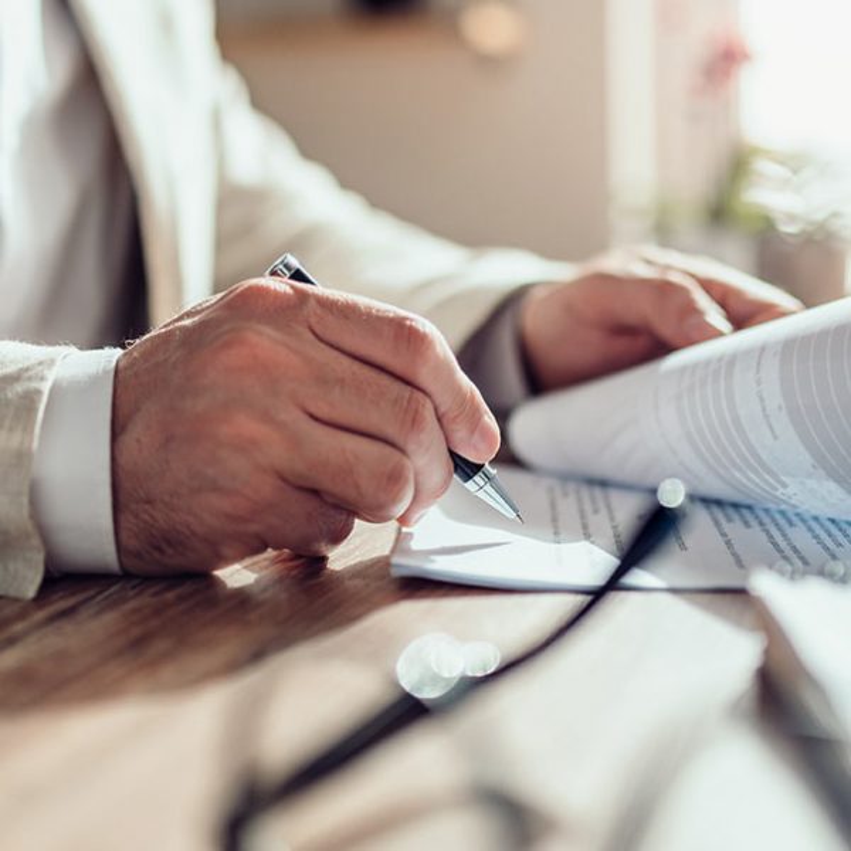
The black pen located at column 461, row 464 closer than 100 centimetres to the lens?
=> Yes
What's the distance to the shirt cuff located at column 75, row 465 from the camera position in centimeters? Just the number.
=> 59.4
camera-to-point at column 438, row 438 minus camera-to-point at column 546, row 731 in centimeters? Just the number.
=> 12.4
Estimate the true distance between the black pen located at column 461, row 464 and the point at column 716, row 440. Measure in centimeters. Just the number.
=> 10.1
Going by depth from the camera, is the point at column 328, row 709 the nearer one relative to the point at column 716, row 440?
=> Yes
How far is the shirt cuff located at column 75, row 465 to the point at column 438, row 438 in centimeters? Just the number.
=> 12.0
